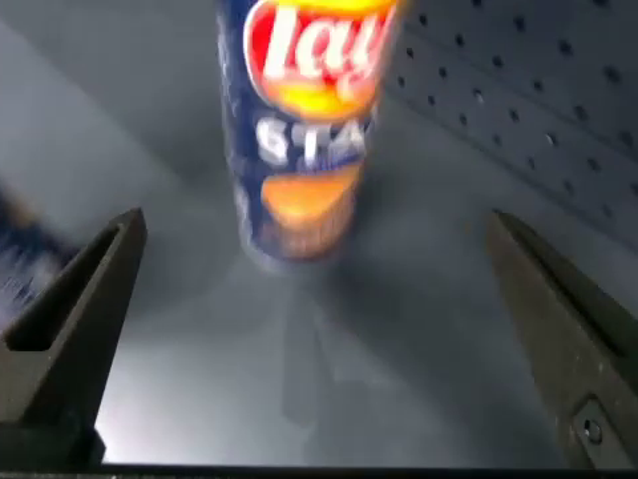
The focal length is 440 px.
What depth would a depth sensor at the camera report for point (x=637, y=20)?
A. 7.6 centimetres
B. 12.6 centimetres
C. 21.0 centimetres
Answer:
C.
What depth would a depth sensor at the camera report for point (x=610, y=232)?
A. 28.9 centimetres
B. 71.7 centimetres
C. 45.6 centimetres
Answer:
A.
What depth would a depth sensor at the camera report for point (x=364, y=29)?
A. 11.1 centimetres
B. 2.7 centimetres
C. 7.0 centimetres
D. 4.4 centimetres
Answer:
A.
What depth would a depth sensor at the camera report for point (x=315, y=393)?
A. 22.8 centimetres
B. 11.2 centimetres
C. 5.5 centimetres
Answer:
A.
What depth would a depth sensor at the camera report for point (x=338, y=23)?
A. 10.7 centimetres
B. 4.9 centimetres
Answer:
A.
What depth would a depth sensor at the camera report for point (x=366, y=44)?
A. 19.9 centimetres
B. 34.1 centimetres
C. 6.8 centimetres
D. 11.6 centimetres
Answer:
D.
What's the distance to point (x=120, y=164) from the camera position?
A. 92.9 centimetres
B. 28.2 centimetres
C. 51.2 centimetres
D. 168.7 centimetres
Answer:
B.
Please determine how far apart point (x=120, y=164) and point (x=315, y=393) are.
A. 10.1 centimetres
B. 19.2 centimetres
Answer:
B.
